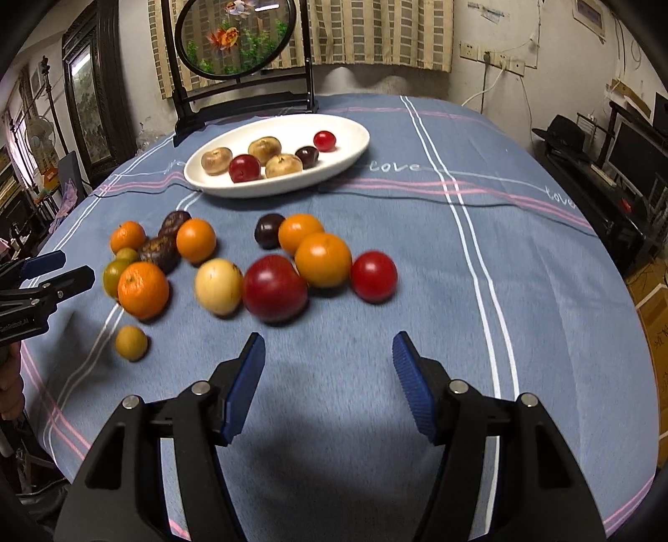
1. hey, quick one: if someone slid the dark red fruit seen at (275, 287) over to the white oval plate seen at (355, 138), would it be getting closer to the camera or farther from it?
farther
2. Looking at this image, is the dark red fruit seen at (275, 287) narrow enough for a gripper whose fingers open to 8 cm? Write 1 for yes and 0 for no.
1
3. Tell me whether the pale yellow fruit seen at (218, 284) is left or right of the white oval plate seen at (355, 138) in the image.
left
